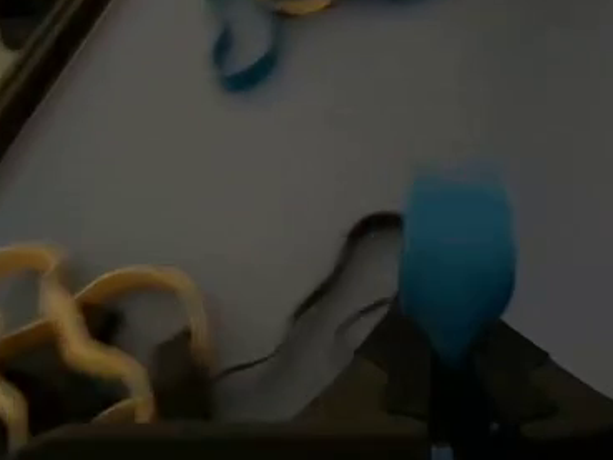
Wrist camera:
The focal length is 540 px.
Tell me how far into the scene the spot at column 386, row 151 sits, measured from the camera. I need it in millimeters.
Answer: ~314 millimeters
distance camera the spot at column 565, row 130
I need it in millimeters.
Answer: ~294 millimeters
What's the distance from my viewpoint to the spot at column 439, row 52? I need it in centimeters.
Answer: ~34.6 centimeters
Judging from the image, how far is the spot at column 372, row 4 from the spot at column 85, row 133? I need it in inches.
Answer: ~8.4 inches
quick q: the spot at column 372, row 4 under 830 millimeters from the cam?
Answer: yes
